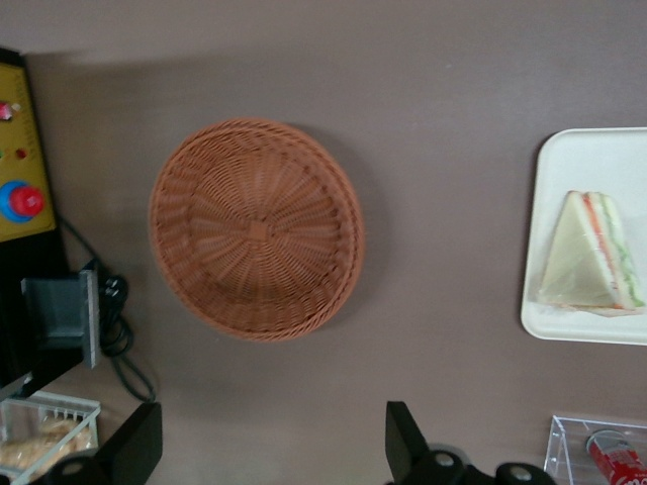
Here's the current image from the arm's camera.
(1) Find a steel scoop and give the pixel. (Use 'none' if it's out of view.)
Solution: none
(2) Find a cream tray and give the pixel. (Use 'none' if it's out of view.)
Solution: (x=596, y=163)
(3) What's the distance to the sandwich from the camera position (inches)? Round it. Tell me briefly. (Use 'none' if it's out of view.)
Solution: Estimated at 19 inches.
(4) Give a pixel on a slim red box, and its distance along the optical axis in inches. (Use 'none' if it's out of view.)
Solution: none
